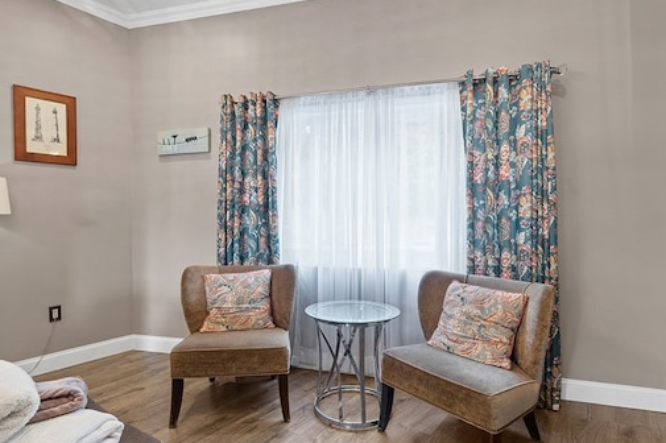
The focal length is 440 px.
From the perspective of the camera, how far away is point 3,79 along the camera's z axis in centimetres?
310

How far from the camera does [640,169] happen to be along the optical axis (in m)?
2.77

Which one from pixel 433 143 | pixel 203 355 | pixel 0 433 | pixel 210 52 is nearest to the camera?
pixel 0 433

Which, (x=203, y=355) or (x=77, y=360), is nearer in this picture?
(x=203, y=355)

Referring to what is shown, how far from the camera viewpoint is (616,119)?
2794 mm

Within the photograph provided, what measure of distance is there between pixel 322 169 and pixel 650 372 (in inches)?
98.4

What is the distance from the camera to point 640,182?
2.77 meters

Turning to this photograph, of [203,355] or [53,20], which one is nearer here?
[203,355]

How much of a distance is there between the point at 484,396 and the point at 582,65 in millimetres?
2169

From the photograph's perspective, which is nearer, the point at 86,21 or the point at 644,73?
the point at 644,73

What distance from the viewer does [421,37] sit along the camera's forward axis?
3.19 metres

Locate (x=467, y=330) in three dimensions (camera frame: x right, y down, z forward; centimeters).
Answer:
(73, 59, 244)

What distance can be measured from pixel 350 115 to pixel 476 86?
0.91m

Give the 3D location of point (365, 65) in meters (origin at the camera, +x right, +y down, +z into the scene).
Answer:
(0.25, -1.18, 3.32)

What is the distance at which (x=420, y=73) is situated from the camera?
3187 millimetres

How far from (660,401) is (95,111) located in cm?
459

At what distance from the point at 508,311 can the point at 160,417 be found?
2.11 meters

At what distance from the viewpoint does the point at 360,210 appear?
332 centimetres

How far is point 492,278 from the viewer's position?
2.64 metres

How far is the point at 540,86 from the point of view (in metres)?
2.79

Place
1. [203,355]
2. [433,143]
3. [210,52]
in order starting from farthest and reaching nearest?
[210,52] → [433,143] → [203,355]

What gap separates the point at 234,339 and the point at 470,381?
137 cm

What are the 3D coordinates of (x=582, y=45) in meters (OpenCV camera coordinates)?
(1.58, -1.12, 2.85)
